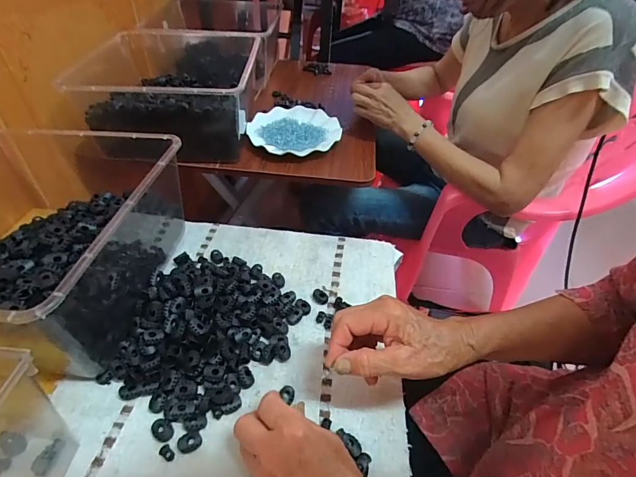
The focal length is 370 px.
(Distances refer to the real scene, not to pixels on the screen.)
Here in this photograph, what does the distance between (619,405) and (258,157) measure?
57.7cm

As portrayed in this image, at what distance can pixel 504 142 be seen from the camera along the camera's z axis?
67.6 centimetres

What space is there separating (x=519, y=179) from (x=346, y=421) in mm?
471

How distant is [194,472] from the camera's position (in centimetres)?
34.1

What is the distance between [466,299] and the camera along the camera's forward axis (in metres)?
1.133

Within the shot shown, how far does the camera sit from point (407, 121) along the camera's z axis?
2.220ft

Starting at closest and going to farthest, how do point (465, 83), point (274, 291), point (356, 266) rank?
point (274, 291) → point (356, 266) → point (465, 83)

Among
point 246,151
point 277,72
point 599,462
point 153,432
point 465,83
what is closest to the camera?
point 599,462

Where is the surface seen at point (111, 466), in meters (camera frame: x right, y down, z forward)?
(-0.191, 0.211, 0.339)

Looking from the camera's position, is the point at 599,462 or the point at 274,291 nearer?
the point at 599,462

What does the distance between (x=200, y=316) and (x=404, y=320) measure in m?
0.232

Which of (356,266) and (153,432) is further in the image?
(356,266)

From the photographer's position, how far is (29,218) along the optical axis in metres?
0.564

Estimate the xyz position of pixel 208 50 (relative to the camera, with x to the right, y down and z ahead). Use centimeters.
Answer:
(-29.0, -49.6, 94.3)

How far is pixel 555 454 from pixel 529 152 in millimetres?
452

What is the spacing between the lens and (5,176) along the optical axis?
532mm

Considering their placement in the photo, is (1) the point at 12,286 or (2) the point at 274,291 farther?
(2) the point at 274,291

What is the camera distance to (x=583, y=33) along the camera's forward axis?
0.517 meters

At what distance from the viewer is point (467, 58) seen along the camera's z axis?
75.3cm

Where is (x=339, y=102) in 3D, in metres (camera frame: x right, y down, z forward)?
(0.058, -0.365, 0.973)

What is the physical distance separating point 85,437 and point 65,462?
2.3 centimetres

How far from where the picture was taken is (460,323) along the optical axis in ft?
1.173

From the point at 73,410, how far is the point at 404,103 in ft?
2.170
